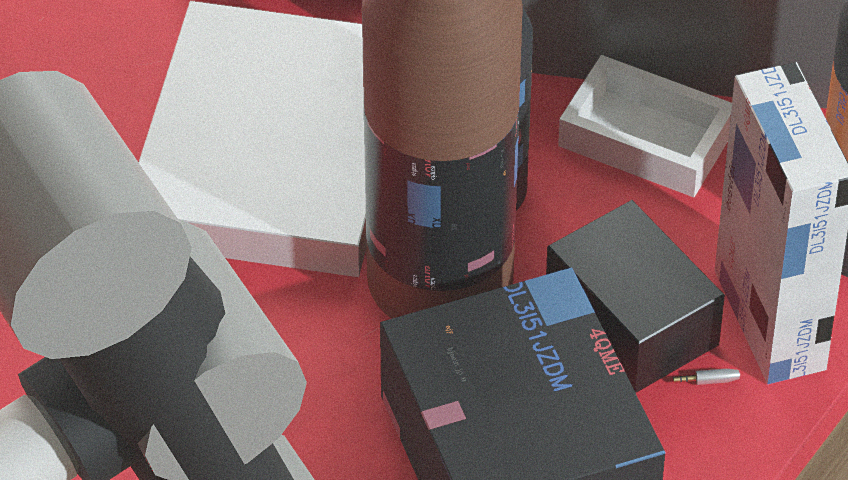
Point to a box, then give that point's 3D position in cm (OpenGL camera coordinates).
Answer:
[782, 222], at (19.8, 1.0, -184.9)

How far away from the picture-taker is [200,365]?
151.7 centimetres

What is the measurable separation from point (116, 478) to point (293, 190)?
0.709 ft

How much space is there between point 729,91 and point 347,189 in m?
0.260

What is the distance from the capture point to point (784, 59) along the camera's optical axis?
6.768 ft

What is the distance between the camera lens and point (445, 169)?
1.862 m

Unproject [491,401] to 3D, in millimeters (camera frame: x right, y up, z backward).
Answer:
(37, -90, -1854)

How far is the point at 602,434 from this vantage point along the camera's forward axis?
1.840m

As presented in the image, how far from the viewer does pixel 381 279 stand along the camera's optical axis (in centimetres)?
196.5

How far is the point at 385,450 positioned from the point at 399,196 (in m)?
0.149

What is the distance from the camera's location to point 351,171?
2.017 m

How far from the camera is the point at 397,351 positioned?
1877 millimetres

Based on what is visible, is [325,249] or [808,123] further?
[325,249]

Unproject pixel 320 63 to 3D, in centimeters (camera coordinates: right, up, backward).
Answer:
(-6.4, 11.0, -207.4)

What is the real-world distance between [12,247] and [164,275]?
2.87 inches

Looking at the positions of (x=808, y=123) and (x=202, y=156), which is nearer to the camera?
(x=808, y=123)

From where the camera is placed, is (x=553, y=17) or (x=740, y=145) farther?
(x=553, y=17)

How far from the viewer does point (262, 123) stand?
204.2 centimetres
